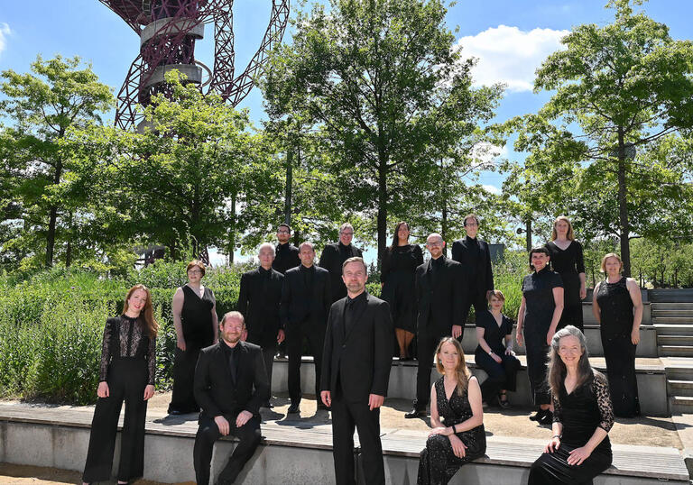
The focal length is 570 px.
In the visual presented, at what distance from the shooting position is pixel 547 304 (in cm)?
677

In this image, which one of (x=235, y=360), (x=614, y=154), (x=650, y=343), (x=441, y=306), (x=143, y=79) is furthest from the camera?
(x=143, y=79)

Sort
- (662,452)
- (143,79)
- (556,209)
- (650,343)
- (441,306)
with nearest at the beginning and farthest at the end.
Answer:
(662,452) → (441,306) → (650,343) → (556,209) → (143,79)

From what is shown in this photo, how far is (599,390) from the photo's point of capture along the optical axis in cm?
431

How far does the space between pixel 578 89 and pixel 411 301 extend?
14.3 metres

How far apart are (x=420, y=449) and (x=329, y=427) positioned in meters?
1.54

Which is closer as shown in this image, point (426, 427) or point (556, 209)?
point (426, 427)

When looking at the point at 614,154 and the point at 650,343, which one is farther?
the point at 614,154

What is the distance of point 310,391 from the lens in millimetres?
8586

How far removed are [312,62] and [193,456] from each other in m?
18.2

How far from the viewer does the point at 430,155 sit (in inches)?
814

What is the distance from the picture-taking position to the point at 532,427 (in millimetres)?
6312

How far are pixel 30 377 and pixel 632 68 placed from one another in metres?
18.5

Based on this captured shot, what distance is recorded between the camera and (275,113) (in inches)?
884

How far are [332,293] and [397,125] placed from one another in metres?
13.8

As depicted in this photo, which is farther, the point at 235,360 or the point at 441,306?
the point at 441,306

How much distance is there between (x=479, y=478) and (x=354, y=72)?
63.1ft

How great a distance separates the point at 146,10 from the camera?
4503 cm

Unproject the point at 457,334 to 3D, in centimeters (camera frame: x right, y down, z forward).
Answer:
(129, 107, 671)

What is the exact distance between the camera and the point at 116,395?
18.8ft

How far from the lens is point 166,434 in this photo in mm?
5801

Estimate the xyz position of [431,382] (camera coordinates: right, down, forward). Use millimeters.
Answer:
(1155, 1901, 7773)

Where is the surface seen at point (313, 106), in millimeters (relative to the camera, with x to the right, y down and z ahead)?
(-1258, -5188, 21922)
